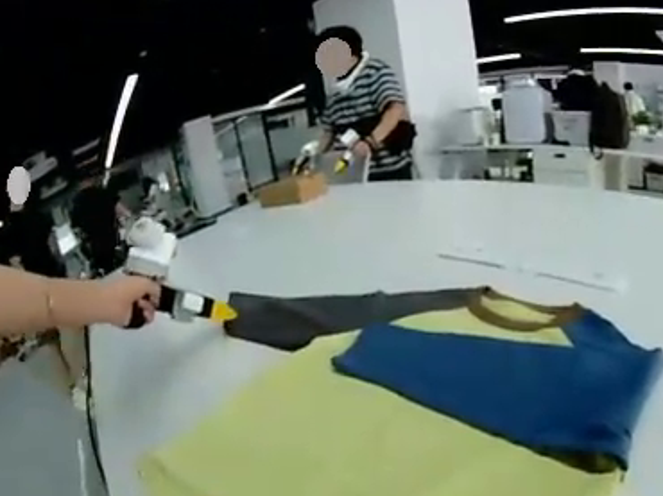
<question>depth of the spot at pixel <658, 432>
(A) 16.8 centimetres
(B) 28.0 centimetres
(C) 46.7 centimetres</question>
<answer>(A) 16.8 centimetres</answer>
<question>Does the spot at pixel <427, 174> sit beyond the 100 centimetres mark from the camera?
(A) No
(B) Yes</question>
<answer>(B) Yes</answer>
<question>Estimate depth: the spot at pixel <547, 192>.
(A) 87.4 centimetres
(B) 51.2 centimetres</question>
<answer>(A) 87.4 centimetres</answer>
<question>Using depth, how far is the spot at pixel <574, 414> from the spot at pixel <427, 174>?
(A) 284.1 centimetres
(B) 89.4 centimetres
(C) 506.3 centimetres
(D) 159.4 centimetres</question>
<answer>(A) 284.1 centimetres</answer>
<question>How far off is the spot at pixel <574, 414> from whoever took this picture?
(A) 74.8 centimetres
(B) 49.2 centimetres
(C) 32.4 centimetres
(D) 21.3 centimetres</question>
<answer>(D) 21.3 centimetres</answer>
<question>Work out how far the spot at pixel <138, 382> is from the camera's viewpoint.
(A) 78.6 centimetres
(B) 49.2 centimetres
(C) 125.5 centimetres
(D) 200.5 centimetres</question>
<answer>(B) 49.2 centimetres</answer>
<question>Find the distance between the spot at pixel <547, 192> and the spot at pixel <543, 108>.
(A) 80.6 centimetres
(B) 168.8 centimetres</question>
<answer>(B) 168.8 centimetres</answer>
